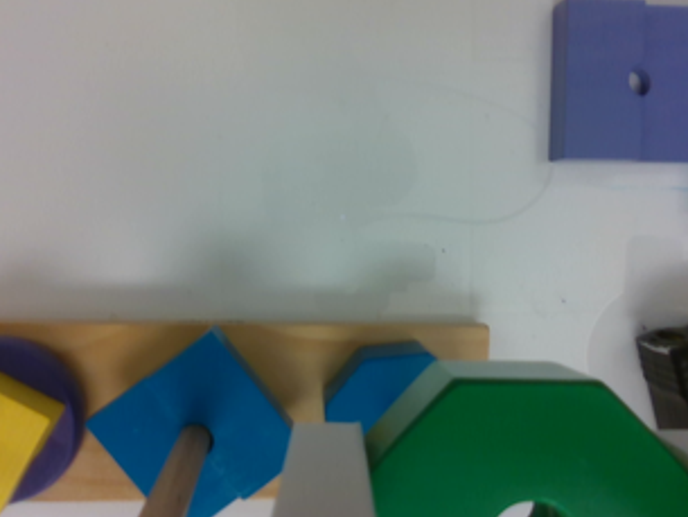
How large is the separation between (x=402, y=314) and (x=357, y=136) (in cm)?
9.4

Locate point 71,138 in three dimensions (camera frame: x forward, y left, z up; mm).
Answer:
(342, 133, 58)

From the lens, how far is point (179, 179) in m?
0.346

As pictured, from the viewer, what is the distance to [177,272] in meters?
0.348

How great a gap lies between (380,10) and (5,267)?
0.224 meters

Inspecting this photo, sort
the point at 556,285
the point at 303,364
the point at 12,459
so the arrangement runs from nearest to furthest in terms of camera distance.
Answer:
the point at 12,459 < the point at 303,364 < the point at 556,285

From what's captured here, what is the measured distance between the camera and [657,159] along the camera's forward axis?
1.155ft

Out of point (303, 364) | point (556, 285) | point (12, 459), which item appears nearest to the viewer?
point (12, 459)

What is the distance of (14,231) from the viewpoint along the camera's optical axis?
0.343m

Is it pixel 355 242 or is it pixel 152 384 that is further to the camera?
pixel 355 242

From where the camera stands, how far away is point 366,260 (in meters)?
0.354

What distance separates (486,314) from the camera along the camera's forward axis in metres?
0.360

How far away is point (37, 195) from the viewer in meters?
0.342

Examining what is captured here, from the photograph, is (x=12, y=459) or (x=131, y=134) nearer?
(x=12, y=459)

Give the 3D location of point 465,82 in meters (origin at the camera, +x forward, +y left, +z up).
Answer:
(0.352, -0.062, 0.089)

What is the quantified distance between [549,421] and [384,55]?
27.2cm

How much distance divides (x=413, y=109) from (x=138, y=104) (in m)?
0.136

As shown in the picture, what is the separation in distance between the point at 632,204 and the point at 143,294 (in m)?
0.255

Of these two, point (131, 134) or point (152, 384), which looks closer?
point (152, 384)

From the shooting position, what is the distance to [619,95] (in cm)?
34.2

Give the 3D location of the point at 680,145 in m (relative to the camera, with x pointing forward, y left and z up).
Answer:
(0.352, -0.170, 0.057)

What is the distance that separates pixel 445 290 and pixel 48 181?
8.06 inches

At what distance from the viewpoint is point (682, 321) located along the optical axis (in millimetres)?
366
